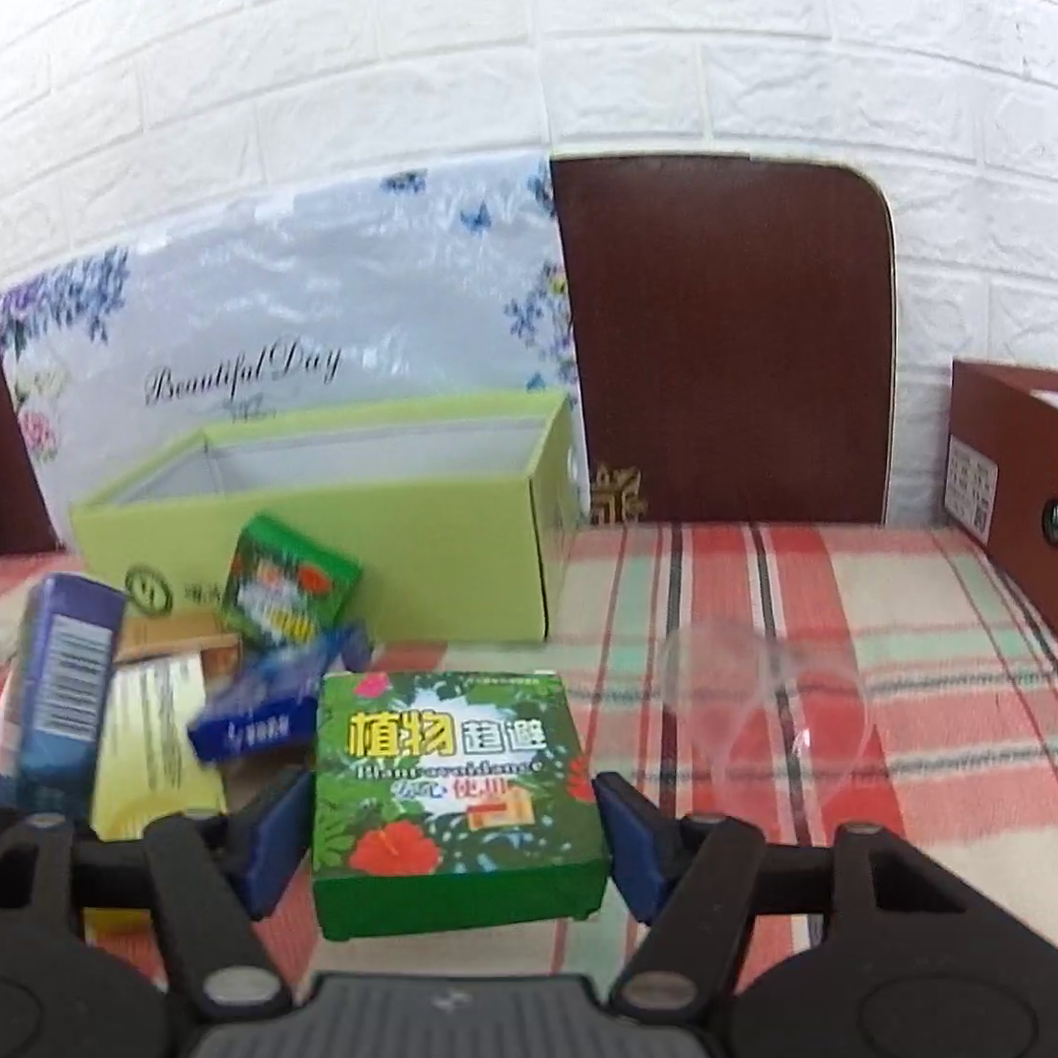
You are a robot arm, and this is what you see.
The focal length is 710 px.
(1) Measured from the camera, is the plaid cloth at pixel (1046, 768) closer or farther than the green tissue box at pixel (455, 807)?
Solution: farther
(2) Is the green tissue box at pixel (455, 807) too wide to fit in the gripper, which opens to 2cm? Answer yes or no.
Solution: yes
(3) To bring the plaid cloth at pixel (1046, 768) to the green tissue box at pixel (455, 807), is the motion to the right or to the left in the image?
Solution: left
